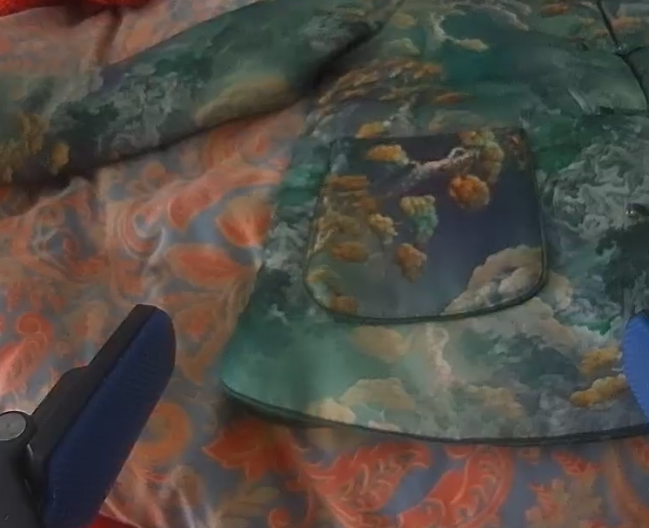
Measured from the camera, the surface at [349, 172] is 34.5 centimeters away.
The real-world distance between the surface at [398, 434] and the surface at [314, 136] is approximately 22.4 centimeters.
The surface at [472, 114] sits 35.0 centimeters from the camera.
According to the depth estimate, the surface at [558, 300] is 25.7 centimeters from the camera.
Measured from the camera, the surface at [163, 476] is 27.8 centimeters away.
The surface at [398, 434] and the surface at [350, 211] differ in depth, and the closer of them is the surface at [398, 434].
